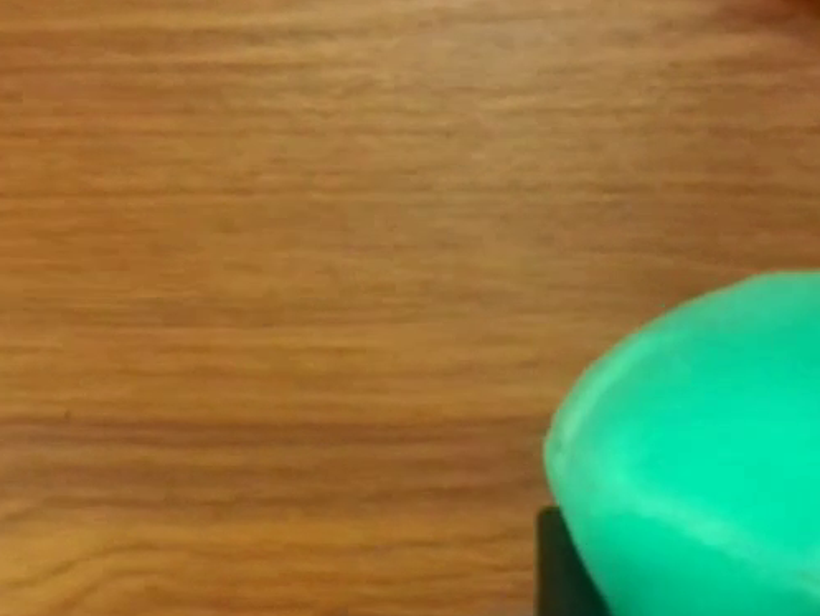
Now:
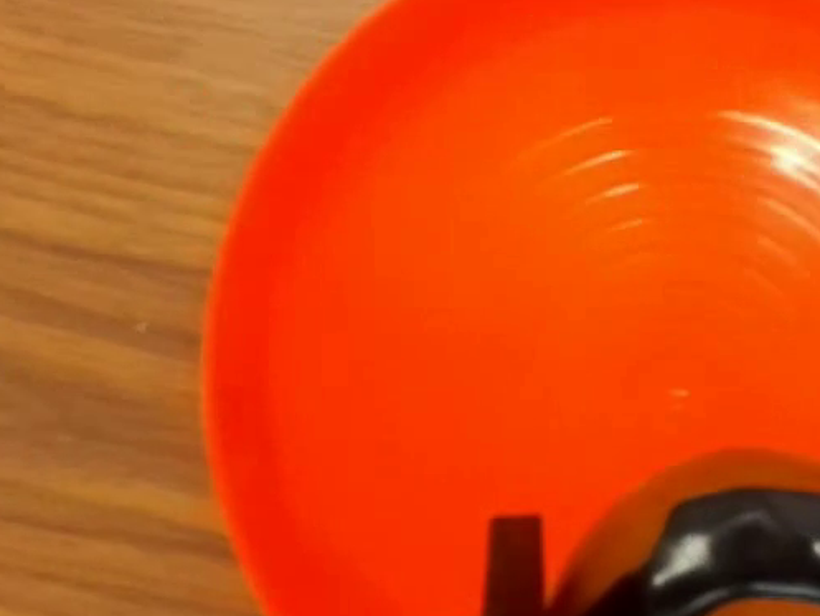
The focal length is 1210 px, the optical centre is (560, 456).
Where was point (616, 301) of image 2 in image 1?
out of view
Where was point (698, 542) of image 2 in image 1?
moved
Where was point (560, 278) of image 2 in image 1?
out of view
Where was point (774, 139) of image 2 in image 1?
out of view
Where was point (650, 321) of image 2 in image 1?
out of view
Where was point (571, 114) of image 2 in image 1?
out of view
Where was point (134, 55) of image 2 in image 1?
out of view
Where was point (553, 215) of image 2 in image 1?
out of view
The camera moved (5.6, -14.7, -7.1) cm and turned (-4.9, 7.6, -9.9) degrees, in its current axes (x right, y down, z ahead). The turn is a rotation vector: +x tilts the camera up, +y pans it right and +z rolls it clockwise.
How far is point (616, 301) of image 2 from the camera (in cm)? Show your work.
In image 1: out of view, so can't triangulate
Estimated depth ≈ 24.6 cm
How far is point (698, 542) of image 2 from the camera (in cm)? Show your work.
In image 1: it moved, so can't triangulate
Estimated depth ≈ 15.5 cm
